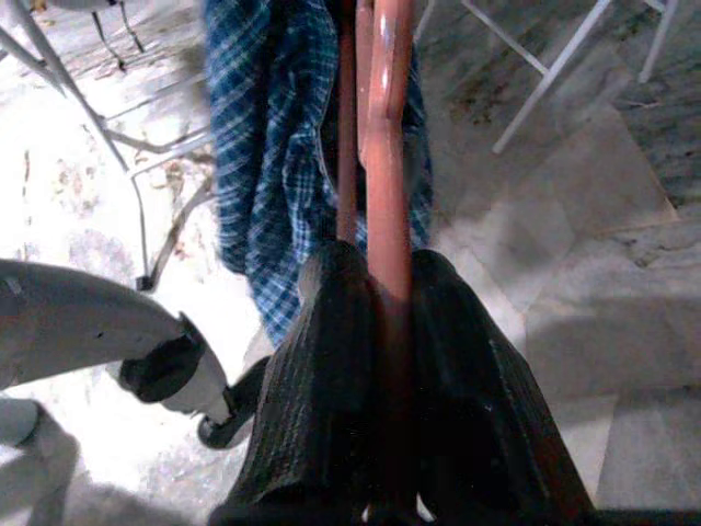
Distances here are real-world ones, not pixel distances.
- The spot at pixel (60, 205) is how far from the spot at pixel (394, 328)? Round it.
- From the spot at pixel (394, 328) to the spot at pixel (60, 205) it is 124 cm.
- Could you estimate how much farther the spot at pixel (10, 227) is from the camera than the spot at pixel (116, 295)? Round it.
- From the viewpoint, the spot at pixel (10, 227) is farther than the spot at pixel (116, 295) by approximately 69 cm.
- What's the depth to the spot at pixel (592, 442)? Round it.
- The spot at pixel (592, 442) has a depth from the camera of 68 cm.
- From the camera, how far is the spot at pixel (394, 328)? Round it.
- The distance between the camera and the spot at pixel (394, 328) comes out to 7 cm.
